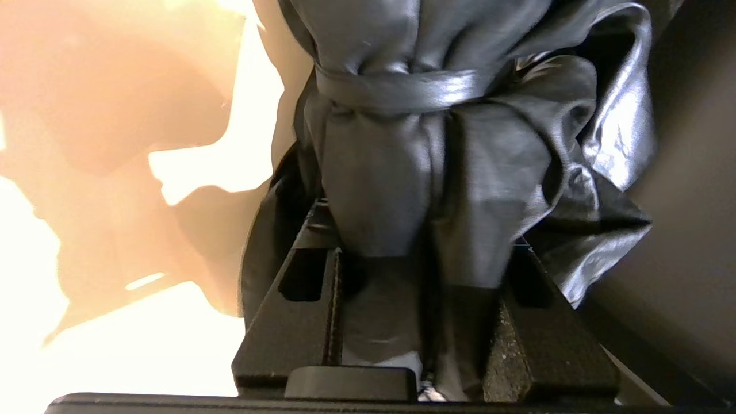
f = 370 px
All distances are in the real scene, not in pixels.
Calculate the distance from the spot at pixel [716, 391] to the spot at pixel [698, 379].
0.6in
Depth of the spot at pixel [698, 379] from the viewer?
13.7in
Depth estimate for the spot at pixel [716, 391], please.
13.5in
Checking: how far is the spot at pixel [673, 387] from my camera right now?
14.2in
